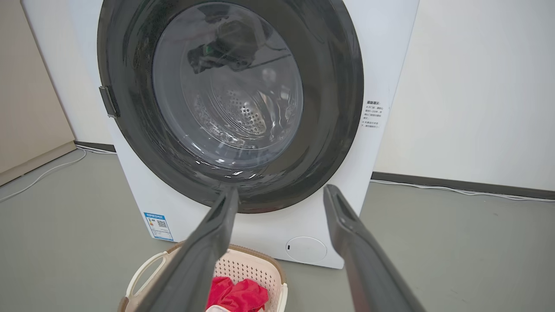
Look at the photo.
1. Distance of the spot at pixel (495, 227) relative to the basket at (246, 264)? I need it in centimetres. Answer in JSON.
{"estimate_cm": 91.3}
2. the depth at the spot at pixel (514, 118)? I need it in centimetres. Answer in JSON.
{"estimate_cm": 73.6}
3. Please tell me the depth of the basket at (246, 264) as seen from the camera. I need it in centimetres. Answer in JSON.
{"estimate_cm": 50.7}
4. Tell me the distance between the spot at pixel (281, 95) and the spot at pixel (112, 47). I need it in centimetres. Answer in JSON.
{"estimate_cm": 31.9}
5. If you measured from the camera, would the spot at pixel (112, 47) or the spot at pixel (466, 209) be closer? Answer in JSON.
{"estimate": "spot at pixel (112, 47)"}
